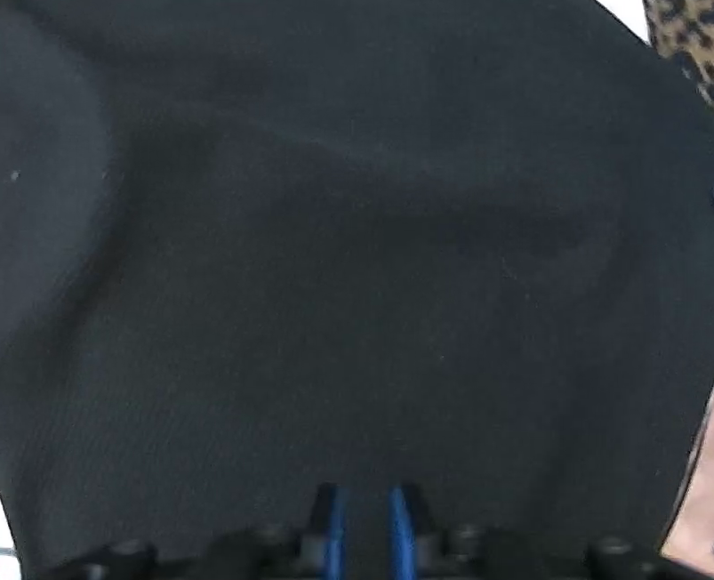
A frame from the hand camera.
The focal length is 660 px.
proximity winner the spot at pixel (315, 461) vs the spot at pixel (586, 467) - The spot at pixel (315, 461).
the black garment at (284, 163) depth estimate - 0.221 m.
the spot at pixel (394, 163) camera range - 0.241 m.
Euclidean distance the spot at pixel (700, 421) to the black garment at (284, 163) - 0.211 m.
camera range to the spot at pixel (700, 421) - 0.268 m.
